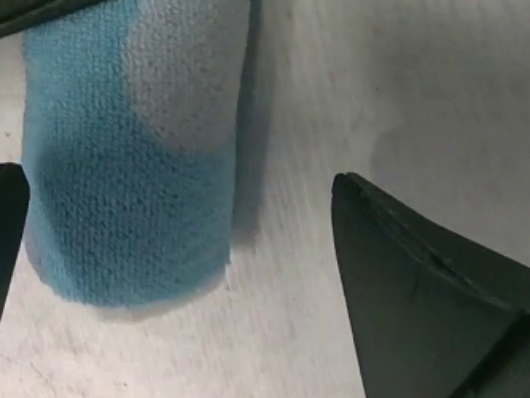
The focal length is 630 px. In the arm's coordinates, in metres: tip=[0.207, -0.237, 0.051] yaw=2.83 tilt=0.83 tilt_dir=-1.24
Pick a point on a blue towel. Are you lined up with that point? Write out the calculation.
Blue towel: pixel (144, 42)
Going straight down, the gripper lands at: (193, 175)
Error right in the image ~ -0.009 m
Error up in the image ~ 0.033 m
Image right, in the arm's axes = (cos(yaw), sin(yaw)) = (cos(2.83), sin(2.83)) = (-0.952, 0.307)
Image up, in the arm's axes = (-sin(yaw), cos(yaw)) = (-0.307, -0.952)
Move = error right * image right + error up * image up = -0.009 * (-0.952, 0.307) + 0.033 * (-0.307, -0.952) = (-0.002, -0.034) m
New position = tip + move = (0.207, -0.237) + (-0.002, -0.034) = (0.205, -0.271) m
Length of the move = sqrt((-0.002)**2 + (-0.034)**2) = 0.034 m
Lined up (within 0.02 m)? 0.034 >= 0.02, so no
